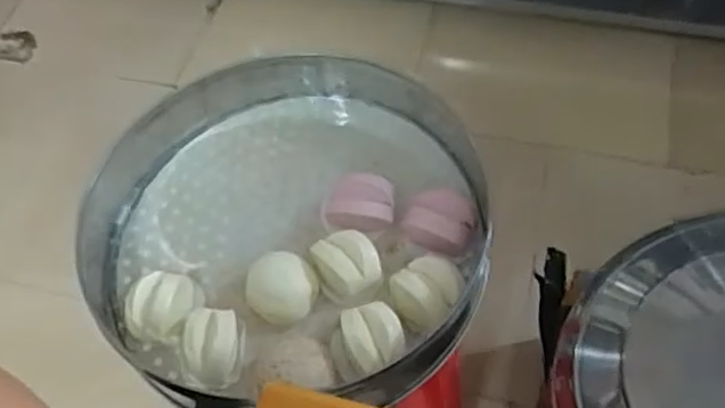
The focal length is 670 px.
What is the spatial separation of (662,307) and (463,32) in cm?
106.2

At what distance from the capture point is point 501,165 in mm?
1480

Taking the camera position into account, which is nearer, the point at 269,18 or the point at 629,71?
the point at 629,71

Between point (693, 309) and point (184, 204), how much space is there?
702mm

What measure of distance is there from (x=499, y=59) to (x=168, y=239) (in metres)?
1.106

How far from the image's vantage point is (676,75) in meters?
1.487

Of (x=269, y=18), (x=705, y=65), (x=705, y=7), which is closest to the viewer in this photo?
(x=705, y=65)

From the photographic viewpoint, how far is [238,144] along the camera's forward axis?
40.39 inches

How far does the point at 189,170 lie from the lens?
100.9 cm

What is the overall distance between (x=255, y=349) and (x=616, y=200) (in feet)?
2.886

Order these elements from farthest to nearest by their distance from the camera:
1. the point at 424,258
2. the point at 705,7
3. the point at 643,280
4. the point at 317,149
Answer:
the point at 705,7 > the point at 317,149 > the point at 643,280 > the point at 424,258

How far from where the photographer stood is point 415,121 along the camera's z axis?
0.993 metres

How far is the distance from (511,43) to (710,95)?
484mm

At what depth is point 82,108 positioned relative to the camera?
1.867 metres

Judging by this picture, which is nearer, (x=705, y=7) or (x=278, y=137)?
(x=278, y=137)

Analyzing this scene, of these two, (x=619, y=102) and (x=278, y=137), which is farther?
(x=619, y=102)

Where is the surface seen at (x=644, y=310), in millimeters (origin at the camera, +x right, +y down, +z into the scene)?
(380, 143, 907)

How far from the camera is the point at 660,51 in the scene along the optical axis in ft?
4.911

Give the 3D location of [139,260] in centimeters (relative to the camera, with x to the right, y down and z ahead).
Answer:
(-31.0, 7.8, 93.7)

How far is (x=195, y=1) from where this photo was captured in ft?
6.480

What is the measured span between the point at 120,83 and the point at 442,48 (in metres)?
0.889

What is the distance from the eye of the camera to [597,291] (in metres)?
0.954

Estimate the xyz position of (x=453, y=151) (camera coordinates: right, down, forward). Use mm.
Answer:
(131, -76, 972)
